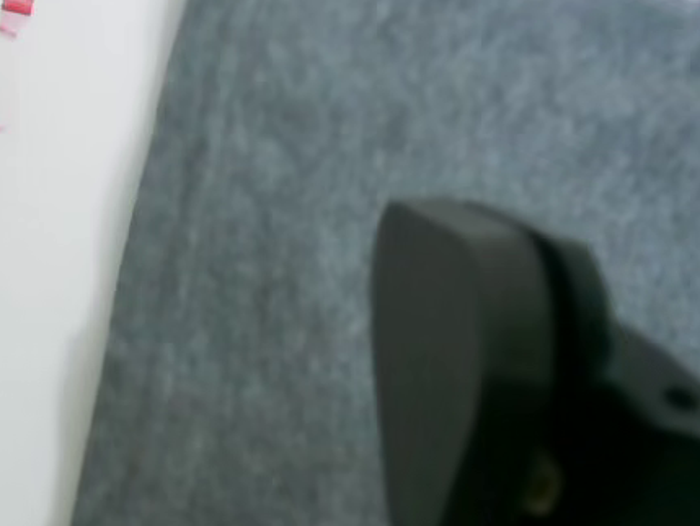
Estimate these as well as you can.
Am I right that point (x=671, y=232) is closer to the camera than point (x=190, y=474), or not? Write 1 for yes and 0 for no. 0
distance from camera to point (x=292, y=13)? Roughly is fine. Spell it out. Twenty-eight centimetres.
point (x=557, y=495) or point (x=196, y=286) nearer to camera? Point (x=557, y=495).
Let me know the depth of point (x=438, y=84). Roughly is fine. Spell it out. Twenty-eight centimetres.
